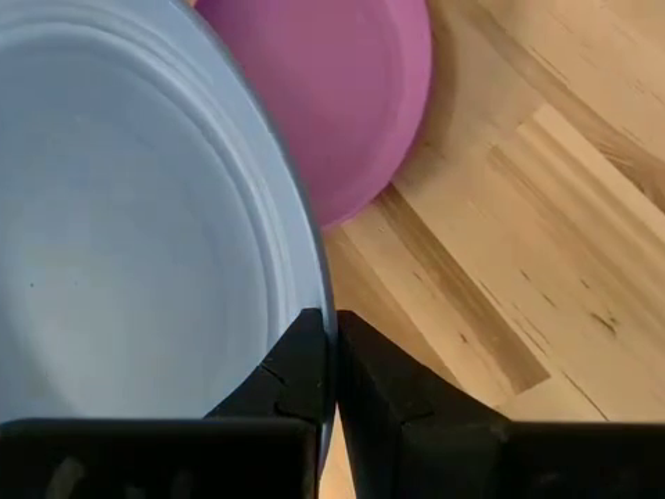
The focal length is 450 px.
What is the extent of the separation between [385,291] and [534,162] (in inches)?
4.38

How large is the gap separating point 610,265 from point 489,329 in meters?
0.067

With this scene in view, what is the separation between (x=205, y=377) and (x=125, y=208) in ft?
0.191

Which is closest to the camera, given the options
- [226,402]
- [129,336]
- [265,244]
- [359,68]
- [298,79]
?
[226,402]

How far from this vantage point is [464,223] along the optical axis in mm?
263

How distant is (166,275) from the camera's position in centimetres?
13.4

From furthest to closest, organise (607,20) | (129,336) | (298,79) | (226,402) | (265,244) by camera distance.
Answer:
(298,79)
(607,20)
(129,336)
(265,244)
(226,402)

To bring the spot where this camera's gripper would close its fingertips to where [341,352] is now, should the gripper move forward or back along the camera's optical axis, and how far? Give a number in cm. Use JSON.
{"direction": "back", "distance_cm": 2.0}

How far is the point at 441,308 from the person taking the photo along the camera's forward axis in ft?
0.897

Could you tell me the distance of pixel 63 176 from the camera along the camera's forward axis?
140mm

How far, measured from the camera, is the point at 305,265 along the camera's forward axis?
0.338 feet

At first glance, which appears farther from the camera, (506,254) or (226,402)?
(506,254)

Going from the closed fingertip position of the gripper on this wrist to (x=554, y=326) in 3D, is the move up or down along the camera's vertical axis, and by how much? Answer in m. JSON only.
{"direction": "down", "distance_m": 0.020}

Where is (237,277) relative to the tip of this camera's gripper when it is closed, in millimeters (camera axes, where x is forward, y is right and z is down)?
(16, -27, -12)

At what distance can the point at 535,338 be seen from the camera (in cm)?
25.1

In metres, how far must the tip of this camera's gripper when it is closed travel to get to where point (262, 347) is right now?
0.026

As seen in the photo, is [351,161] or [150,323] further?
[351,161]

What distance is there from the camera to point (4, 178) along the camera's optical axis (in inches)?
5.75

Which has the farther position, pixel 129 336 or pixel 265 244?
pixel 129 336

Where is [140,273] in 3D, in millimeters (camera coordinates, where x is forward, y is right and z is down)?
(137, -61, 8)

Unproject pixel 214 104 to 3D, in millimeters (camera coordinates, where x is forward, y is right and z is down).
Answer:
(115, -31, -38)

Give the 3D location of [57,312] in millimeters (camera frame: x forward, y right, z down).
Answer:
(151, -98, 22)

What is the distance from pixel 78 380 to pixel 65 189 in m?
0.068

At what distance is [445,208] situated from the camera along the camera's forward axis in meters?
0.268

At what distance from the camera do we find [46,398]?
154 millimetres

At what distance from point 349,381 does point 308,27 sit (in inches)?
10.79

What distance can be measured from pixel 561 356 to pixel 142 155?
0.227 m
